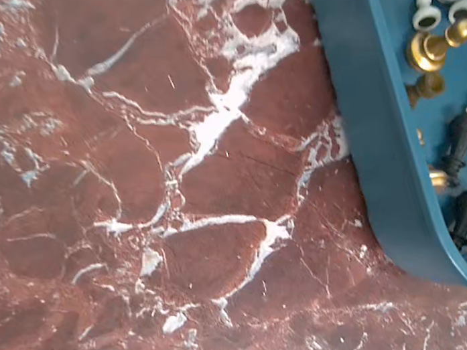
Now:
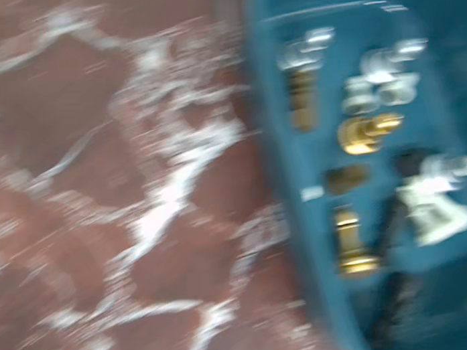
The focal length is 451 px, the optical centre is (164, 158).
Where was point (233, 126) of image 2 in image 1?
[288, 35]
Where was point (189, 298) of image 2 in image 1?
[248, 210]
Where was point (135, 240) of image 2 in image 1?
[190, 147]
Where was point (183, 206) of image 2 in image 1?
[240, 115]
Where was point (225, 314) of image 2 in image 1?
[285, 230]
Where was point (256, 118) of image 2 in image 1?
[317, 27]
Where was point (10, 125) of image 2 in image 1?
[53, 14]
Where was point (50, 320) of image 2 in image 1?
[101, 226]
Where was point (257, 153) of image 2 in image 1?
[316, 65]
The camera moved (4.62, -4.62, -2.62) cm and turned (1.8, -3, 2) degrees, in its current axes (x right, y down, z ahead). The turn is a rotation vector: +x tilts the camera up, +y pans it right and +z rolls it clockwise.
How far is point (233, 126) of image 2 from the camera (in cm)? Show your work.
In image 1: (288, 35)
Lens distortion: small, but non-square pixels can throw off triangulation
Depth ≈ 30.4 cm
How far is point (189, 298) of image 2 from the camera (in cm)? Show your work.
In image 1: (248, 210)
Lens distortion: small, but non-square pixels can throw off triangulation
Depth ≈ 27.6 cm
